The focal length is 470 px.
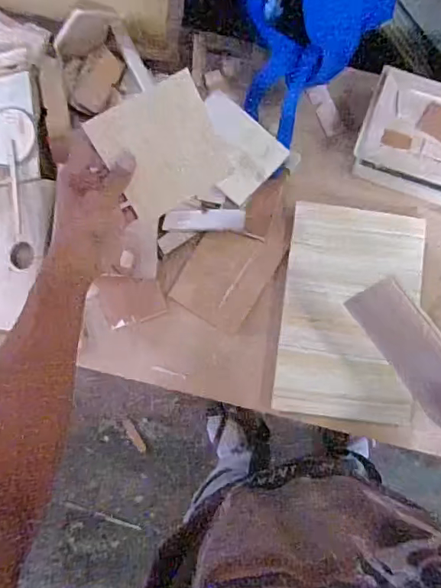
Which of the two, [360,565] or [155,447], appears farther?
[155,447]

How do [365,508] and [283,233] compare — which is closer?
[365,508]

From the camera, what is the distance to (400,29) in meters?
0.888

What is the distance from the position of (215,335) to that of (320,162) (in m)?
0.296

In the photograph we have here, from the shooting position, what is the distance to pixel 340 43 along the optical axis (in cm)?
67.0

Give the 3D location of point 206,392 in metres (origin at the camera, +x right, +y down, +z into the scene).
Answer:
(-0.014, 0.134, 0.638)

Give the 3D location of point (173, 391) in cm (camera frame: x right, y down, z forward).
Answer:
(-5.9, 13.2, 64.1)

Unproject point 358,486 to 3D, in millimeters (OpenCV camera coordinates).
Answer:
(123, 169, 396)

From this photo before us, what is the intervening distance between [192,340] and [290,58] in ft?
1.290

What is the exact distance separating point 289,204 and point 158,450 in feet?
1.257

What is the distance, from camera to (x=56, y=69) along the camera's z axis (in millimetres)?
689

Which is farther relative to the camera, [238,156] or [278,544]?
[238,156]

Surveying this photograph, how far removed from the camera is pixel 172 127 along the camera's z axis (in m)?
0.504

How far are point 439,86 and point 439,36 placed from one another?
1.053 feet

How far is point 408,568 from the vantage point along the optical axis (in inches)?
11.58

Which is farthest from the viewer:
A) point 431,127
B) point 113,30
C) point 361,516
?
point 113,30

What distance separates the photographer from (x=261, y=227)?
0.668 m

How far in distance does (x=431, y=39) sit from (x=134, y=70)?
0.581 m

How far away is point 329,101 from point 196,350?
411mm

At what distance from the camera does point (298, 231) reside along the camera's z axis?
64.9cm

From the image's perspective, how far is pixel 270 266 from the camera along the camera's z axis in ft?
2.164

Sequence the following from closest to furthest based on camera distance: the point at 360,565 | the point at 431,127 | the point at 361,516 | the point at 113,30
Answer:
the point at 360,565 < the point at 361,516 < the point at 431,127 < the point at 113,30

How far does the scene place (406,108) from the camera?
616 mm
